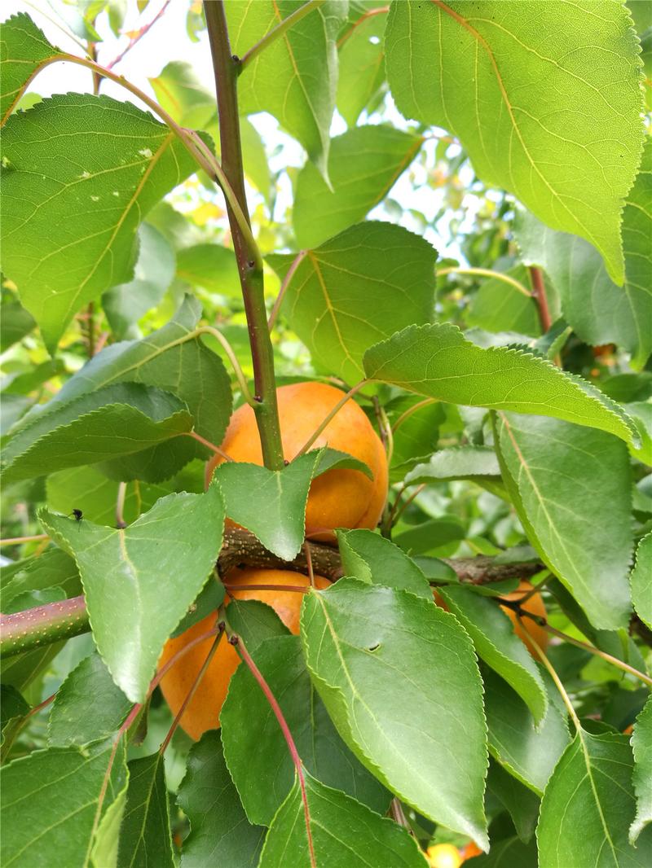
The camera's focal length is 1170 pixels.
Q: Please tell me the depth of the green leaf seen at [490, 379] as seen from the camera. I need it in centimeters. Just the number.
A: 28.5
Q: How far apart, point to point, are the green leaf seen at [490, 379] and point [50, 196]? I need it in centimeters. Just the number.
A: 13.9
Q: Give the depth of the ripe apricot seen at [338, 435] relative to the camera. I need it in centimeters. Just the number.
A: 33.4
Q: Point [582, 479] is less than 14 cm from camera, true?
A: Nope
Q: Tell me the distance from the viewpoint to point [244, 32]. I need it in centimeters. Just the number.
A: 38.0
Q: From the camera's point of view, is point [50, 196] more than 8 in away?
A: Yep
